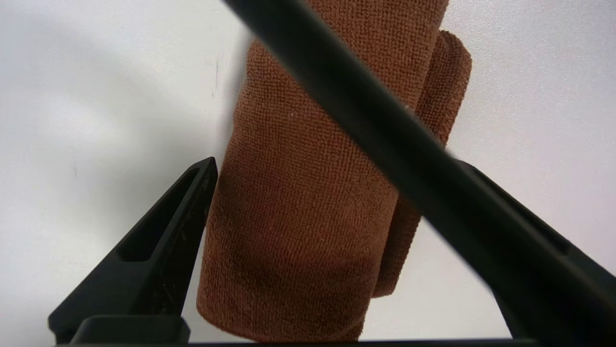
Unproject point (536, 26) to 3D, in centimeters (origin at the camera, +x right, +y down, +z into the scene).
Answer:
(9.7, -6.3, 13.0)

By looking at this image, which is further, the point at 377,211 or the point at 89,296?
the point at 377,211

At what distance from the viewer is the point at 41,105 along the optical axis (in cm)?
15.1

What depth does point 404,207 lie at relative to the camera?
13.3cm

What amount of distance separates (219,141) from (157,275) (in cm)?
9.1

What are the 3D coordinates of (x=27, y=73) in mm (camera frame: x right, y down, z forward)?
(-133, -49, 146)

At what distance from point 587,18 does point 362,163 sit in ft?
0.39

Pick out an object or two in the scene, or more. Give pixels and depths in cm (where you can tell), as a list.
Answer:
- black cable (385, 135)
- cloth (298, 216): 11.1 cm

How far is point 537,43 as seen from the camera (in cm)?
13.2

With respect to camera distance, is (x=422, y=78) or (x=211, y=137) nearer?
(x=422, y=78)

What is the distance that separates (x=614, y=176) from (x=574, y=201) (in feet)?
0.07

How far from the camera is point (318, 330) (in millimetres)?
125

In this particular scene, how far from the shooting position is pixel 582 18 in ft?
0.42

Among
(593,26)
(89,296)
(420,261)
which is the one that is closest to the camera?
(89,296)

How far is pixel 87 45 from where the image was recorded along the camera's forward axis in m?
0.14

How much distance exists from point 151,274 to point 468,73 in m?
0.12

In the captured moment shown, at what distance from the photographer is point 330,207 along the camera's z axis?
0.11 metres

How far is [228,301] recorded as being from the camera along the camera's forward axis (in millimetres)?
129
